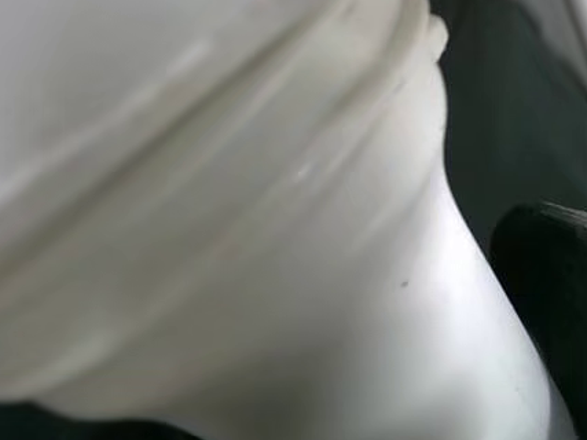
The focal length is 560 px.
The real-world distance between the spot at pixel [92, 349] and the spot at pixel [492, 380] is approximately 4.9 centimetres.
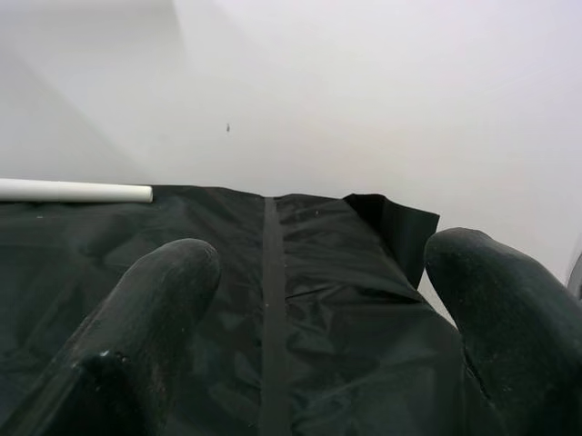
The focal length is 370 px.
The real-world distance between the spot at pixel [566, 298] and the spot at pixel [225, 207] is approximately 49.1 centimetres.
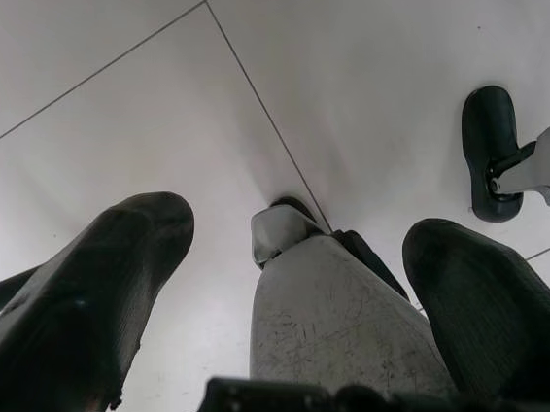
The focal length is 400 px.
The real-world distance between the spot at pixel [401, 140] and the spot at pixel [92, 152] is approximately 44.7 centimetres.
